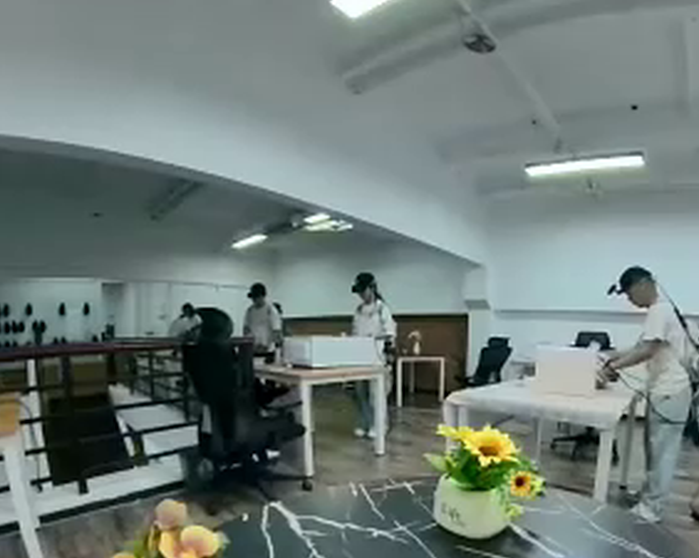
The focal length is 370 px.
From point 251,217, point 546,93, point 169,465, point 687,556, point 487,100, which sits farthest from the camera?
point 251,217

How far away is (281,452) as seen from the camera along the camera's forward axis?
298.4cm

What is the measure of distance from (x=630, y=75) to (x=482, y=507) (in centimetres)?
412.2

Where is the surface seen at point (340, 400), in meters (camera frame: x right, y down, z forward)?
(-0.183, 1.726, 5.407)

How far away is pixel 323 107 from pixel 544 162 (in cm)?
228.5

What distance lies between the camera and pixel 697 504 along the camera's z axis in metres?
1.446

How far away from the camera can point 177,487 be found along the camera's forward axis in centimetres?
243.6

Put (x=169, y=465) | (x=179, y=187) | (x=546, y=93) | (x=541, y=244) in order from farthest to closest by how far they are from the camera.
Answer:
(x=179, y=187) > (x=541, y=244) > (x=546, y=93) > (x=169, y=465)

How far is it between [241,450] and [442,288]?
4.434m

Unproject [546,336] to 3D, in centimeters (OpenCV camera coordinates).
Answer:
(271.9, 70.5, 475.9)

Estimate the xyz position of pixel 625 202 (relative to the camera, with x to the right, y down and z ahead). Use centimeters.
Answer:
(351.6, -127.2, 424.9)

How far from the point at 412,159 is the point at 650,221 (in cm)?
314.9

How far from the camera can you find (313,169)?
3713mm

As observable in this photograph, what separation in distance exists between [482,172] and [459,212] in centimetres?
66.2

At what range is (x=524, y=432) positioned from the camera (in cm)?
323.4

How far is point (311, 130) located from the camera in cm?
372.6

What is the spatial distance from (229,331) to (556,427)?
10.255 feet

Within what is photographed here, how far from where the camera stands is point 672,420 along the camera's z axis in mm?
1404

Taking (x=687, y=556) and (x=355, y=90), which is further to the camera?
(x=355, y=90)

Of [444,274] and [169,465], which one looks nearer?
[169,465]

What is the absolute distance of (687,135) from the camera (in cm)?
301.2

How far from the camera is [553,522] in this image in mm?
464

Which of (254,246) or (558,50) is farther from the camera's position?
(254,246)
